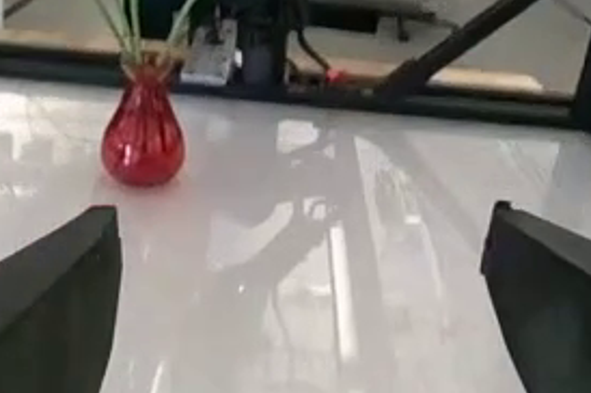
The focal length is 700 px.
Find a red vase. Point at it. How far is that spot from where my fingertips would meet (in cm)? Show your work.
Where the fingertips would meet: pixel (310, 236), depth ≈ 11.0 cm
Red vase: pixel (143, 134), depth ≈ 55.0 cm
Forward = object depth - fingertip depth = 55.0 - 11.0 = 44.0 cm
Right of the fingertips ≈ -9.1 cm
Down from the fingertips ≈ -0.3 cm
Distance = √(forward² + right² + down²) = √(44.0² + (-9.1)² + (-0.3)²) = 44.9 cm
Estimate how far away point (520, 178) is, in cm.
63.2
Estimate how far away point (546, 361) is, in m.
0.089
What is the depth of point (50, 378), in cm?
7.7
